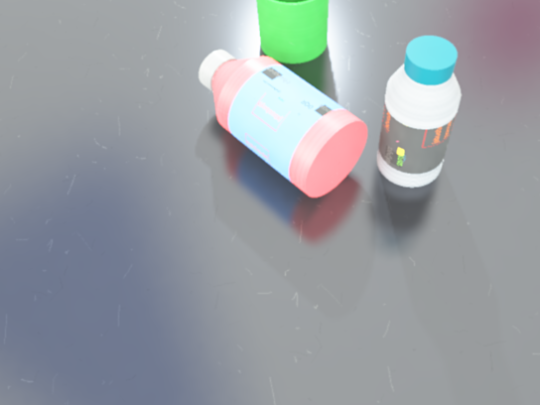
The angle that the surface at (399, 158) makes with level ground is 90 deg.
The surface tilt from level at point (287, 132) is 41 deg.
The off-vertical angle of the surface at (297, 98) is 88 deg.
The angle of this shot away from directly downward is 35 deg.
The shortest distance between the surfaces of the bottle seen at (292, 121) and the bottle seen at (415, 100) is 9 mm.
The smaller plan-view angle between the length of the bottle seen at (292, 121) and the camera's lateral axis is 47 deg.
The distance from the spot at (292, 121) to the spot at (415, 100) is 79 mm.
